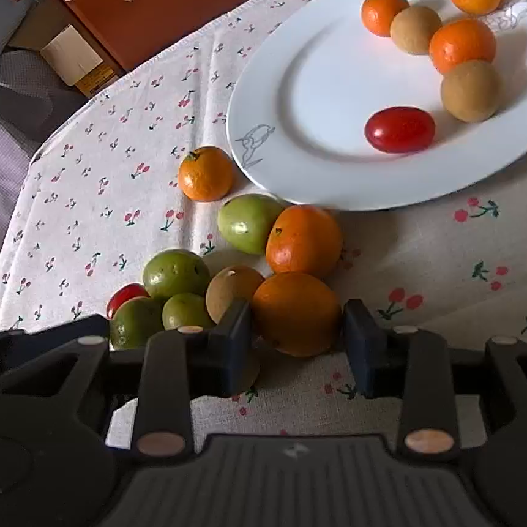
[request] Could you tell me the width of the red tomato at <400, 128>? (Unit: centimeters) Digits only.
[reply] 2.1
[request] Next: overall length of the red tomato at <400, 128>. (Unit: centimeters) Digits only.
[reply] 3.1
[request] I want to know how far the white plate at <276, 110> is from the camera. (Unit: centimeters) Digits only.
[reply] 25.8
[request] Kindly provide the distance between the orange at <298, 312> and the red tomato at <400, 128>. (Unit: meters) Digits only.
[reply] 0.095
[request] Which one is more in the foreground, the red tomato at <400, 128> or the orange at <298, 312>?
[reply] orange
